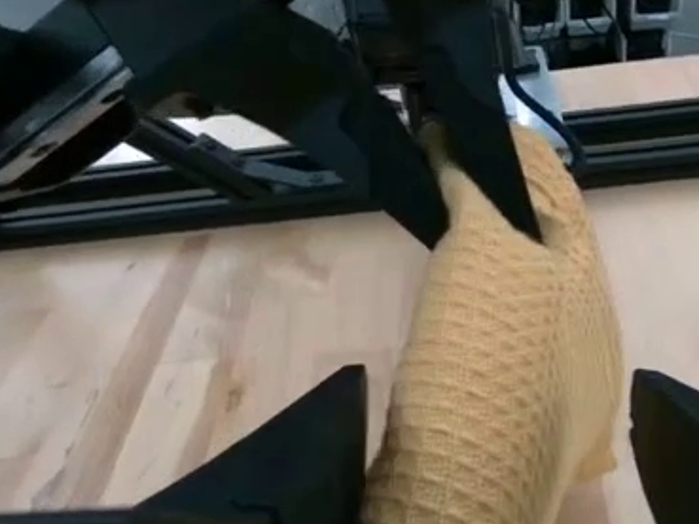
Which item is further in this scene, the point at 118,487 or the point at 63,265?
the point at 63,265

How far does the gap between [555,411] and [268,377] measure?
10.03 inches

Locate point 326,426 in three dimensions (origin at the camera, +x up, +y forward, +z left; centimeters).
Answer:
(-2.1, 8.0, 0.3)

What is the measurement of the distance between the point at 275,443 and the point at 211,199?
0.402m

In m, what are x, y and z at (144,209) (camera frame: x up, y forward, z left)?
(0.038, 0.474, 0.145)

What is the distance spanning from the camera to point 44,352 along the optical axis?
40.1 cm

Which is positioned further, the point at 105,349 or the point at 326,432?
the point at 105,349

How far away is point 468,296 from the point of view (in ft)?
0.354

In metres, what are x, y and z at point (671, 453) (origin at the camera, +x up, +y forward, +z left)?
(-0.028, 0.081, -0.046)

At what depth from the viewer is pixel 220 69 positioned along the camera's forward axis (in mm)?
112

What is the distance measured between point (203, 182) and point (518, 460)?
378 mm

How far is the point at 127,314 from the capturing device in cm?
41.2

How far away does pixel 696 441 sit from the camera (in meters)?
0.074

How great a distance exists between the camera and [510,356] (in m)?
0.102

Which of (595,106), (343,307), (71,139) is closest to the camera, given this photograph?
(71,139)

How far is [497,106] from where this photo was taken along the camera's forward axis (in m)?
0.116

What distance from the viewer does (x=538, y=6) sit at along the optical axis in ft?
6.135

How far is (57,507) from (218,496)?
0.964 feet

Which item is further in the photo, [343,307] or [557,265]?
[343,307]

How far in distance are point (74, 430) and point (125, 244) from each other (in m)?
0.163

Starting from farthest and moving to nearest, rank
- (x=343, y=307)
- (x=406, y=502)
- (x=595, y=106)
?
(x=595, y=106)
(x=343, y=307)
(x=406, y=502)

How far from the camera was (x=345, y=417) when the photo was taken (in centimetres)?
8.6

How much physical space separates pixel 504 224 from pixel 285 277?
294 millimetres
